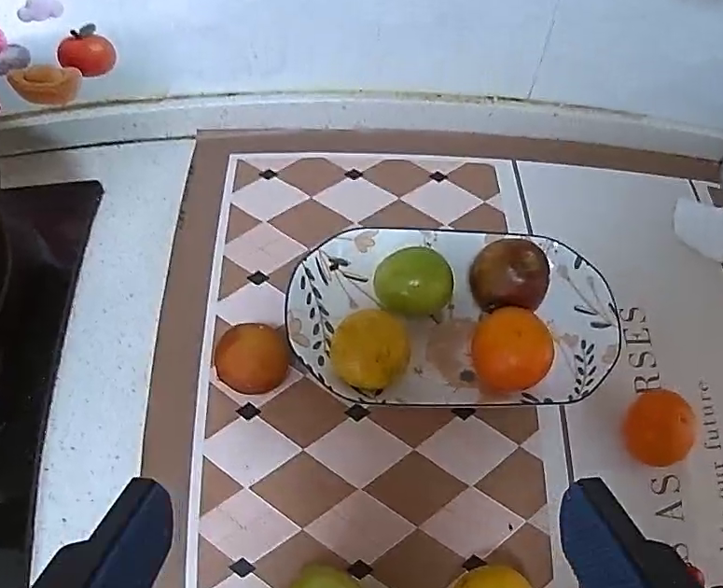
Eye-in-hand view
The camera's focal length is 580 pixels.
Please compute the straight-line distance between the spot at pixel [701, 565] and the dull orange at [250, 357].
approx. 401 mm
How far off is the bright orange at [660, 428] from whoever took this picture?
approx. 389 mm
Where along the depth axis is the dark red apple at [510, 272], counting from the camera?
approx. 430 mm
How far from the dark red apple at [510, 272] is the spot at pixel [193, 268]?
approx. 270 mm
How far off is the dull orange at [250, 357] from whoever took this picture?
approx. 399 mm
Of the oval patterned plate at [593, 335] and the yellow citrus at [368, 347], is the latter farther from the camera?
no
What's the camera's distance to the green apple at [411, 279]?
approx. 429 mm
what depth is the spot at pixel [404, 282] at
approx. 429 mm
